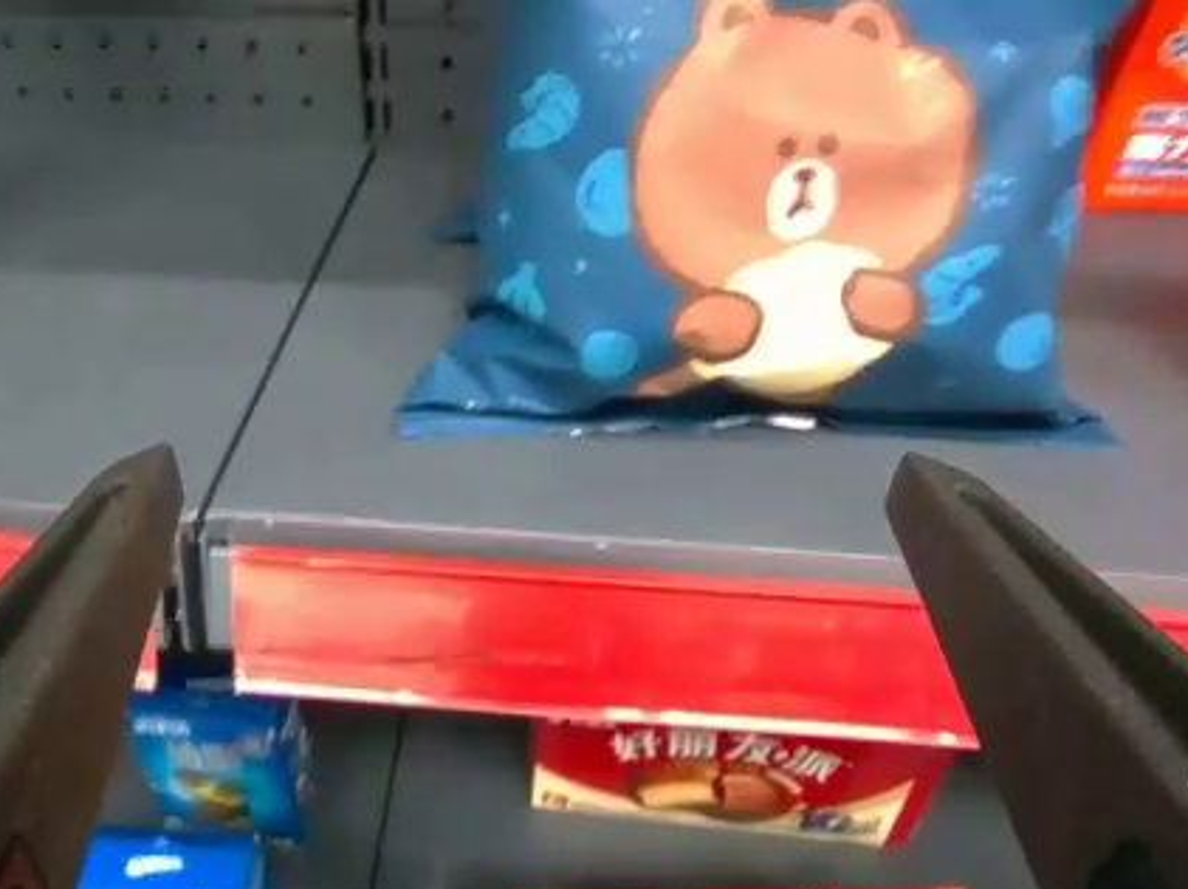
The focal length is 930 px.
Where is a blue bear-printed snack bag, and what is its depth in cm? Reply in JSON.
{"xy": [777, 201], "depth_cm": 24.7}
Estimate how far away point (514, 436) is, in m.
0.275
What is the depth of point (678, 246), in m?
0.250
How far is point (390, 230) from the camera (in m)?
0.380
